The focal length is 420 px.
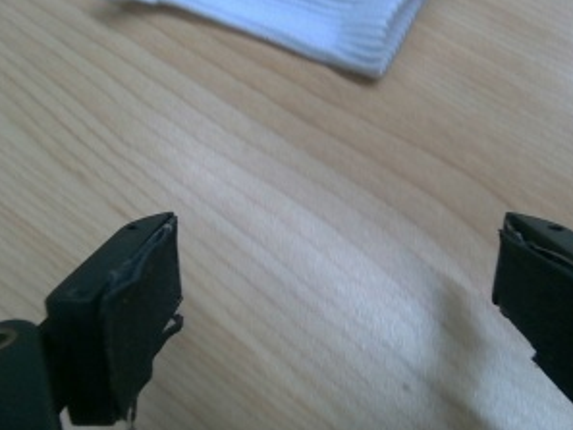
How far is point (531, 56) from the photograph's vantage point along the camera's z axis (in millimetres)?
153

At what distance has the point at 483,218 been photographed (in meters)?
0.127

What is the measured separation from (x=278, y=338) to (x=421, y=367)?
0.129 ft

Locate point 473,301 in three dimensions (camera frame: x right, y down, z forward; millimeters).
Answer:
(53, 25, 117)

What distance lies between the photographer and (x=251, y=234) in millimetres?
131

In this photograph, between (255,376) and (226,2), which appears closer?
(255,376)

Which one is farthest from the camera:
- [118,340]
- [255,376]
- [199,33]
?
[199,33]

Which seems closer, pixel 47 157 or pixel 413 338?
pixel 413 338

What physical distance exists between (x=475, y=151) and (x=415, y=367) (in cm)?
7.3

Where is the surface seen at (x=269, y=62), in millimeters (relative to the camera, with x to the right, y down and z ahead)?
(-7, -59, 161)

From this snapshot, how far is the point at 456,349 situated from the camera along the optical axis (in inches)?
4.42

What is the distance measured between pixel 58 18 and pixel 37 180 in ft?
0.266

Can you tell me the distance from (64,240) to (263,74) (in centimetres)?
9.0

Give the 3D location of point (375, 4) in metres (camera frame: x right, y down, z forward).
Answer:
(0.033, -0.077, 0.151)

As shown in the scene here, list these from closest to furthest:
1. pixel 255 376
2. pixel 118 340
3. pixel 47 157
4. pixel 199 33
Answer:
pixel 118 340, pixel 255 376, pixel 47 157, pixel 199 33

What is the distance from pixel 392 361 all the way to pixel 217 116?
10.0cm

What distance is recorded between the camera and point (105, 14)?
7.09 inches

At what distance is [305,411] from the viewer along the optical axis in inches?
4.31

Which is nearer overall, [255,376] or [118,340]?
[118,340]

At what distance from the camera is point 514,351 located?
111mm

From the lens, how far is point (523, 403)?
4.15 inches

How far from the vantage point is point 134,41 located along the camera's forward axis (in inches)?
6.76

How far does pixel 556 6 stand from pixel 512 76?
0.044 meters
